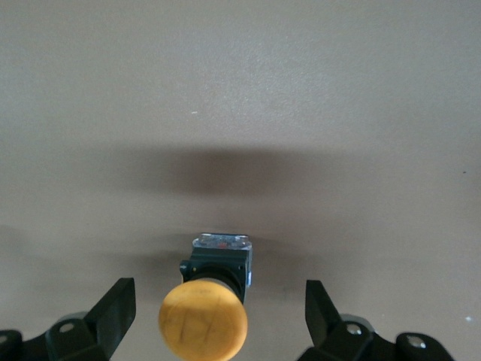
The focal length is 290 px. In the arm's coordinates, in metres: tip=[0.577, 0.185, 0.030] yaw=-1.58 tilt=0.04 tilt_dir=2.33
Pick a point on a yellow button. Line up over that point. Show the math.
Yellow button: at (203, 317)
Going straight down, the gripper lands at: (223, 287)
Error right in the image ≈ -0.005 m
Error up in the image ≈ 0.009 m (measured in the arm's xy plane; from this camera angle, the point appears below the landing spot)
Image right, in the arm's axes = (cos(yaw), sin(yaw)) = (cos(-1.58), sin(-1.58)) = (-0.009, -1.000)
Image up, in the arm's axes = (-sin(yaw), cos(yaw)) = (1.000, -0.009)
Move = error right * image right + error up * image up = -0.005 * (-0.009, -1.000) + 0.009 * (1.000, -0.009) = (0.009, 0.005) m
New position = tip + move = (0.577, 0.185) + (0.009, 0.005) = (0.586, 0.190) m
Distance to move = sqrt(0.009^2 + 0.005^2) = 0.010 m
Lined up already (within 0.02 m)? 0.010 < 0.02, so yes
